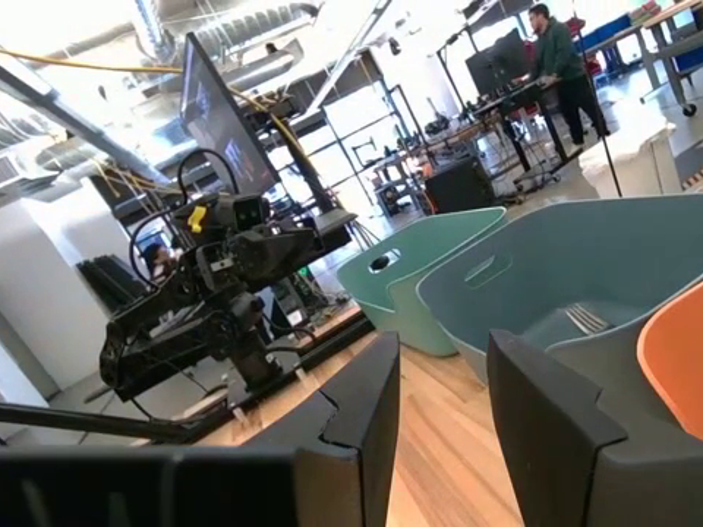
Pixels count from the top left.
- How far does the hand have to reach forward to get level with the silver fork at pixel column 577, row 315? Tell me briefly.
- 0.355 metres or so.
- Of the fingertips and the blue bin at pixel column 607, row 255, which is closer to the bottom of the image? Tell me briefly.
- The fingertips are closer to the bottom edge than the blue bin at pixel column 607, row 255.
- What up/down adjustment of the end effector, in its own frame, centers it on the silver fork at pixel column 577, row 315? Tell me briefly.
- It's 0.169 metres down in the gripper's frame.
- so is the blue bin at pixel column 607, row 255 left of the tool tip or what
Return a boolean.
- false
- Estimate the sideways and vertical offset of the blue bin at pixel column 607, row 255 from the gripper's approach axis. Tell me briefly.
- Shift 0.187 metres to the right and 0.096 metres down.
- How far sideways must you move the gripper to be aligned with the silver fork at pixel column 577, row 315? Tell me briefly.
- Estimate: 0.173 metres to the right.
